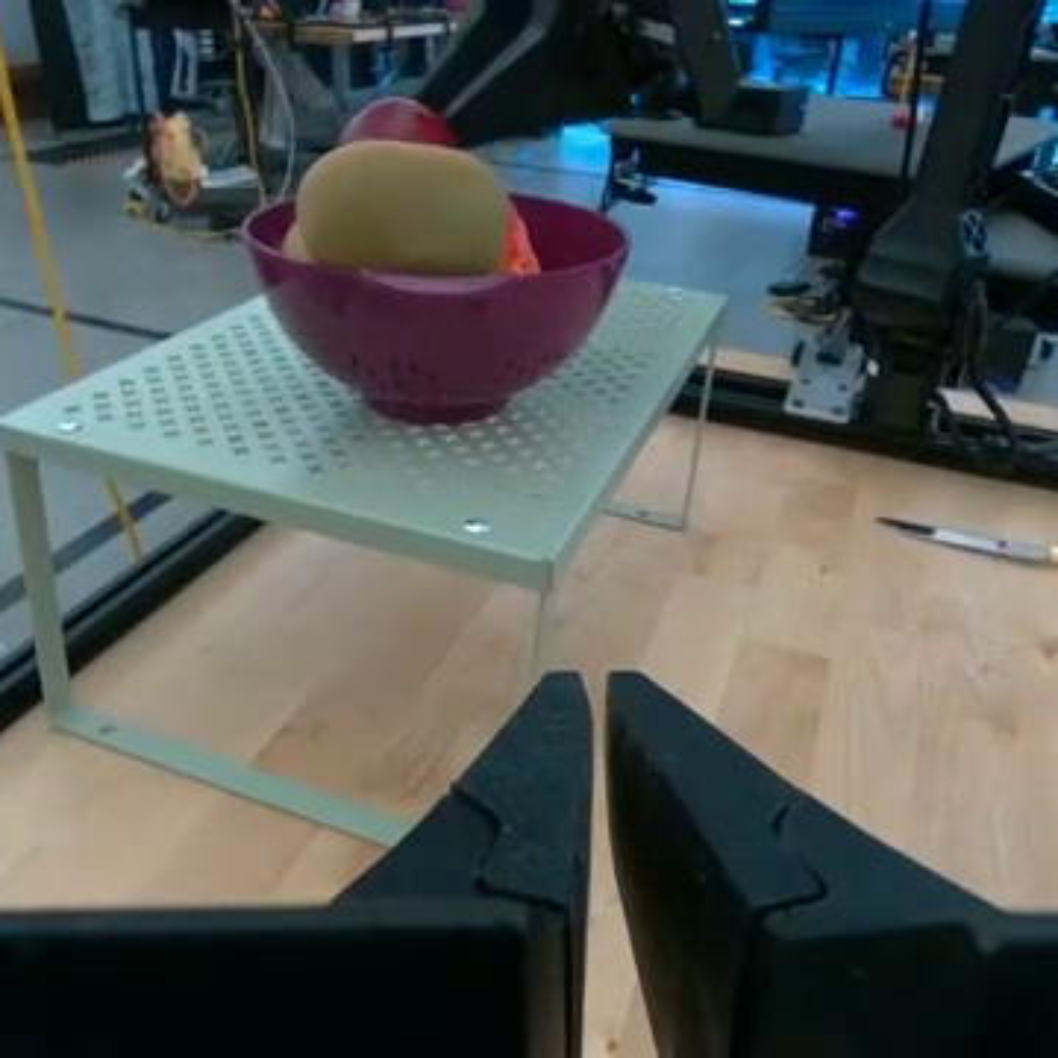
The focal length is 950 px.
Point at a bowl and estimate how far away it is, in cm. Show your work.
Location: (439, 348)
Edges: (273, 314), (602, 305)
Apparent span = sqrt((602 - 273)**2 + (314 - 305)**2) = 329 px
Physical span ~ 12.1 cm
Distance from the camera = focal length * physical span / apparent span = 950 * 12.1 / 329 = 34.9 cm
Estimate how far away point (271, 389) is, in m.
0.407
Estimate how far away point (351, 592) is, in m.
0.546
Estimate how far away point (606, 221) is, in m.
0.390
